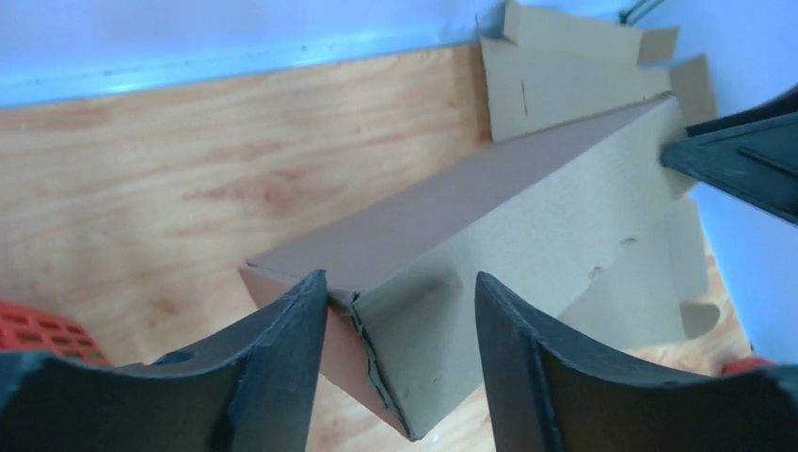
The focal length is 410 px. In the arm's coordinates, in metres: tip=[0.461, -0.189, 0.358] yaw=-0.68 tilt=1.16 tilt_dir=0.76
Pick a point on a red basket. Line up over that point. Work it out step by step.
Red basket: at (34, 330)
Going straight down, the gripper lands at: (402, 277)
Offset right in the picture ≈ -0.196 m
Offset up in the picture ≈ -0.022 m
Picture right, in the arm's axes = (cos(yaw), sin(yaw)) = (cos(-0.68), sin(-0.68)) = (0.778, -0.629)
Picture up, in the arm's axes = (-sin(yaw), cos(yaw)) = (0.629, 0.778)
Move = offset right · picture right + offset up · picture up = -0.196 · (0.778, -0.629) + (-0.022) · (0.629, 0.778) = (-0.166, 0.106) m
Goal = tip + move = (0.461, -0.189) + (-0.166, 0.106) = (0.295, -0.083) m
Distance to move = √((-0.166)² + 0.106²) = 0.197 m
Lined up before the move (within 0.02 m)? 0.197 ≥ 0.02, so no
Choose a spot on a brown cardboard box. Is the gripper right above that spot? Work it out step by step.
Brown cardboard box: at (530, 214)
Going straight down, the gripper lands at: (402, 277)
Offset right in the picture ≈ 0.062 m
Offset up in the picture ≈ 0.033 m
Picture right, in the arm's axes = (cos(yaw), sin(yaw)) = (cos(-0.68), sin(-0.68)) = (0.778, -0.629)
Picture up, in the arm's axes = (-sin(yaw), cos(yaw)) = (0.629, 0.778)
Move = offset right · picture right + offset up · picture up = 0.062 · (0.778, -0.629) + 0.033 · (0.629, 0.778) = (0.069, -0.013) m
Goal = tip + move = (0.461, -0.189) + (0.069, -0.013) = (0.530, -0.202) m
Distance to move = √(0.069² + (-0.013)²) = 0.070 m
Lined up (within 0.02 m)? 0.070 ≥ 0.02, so no
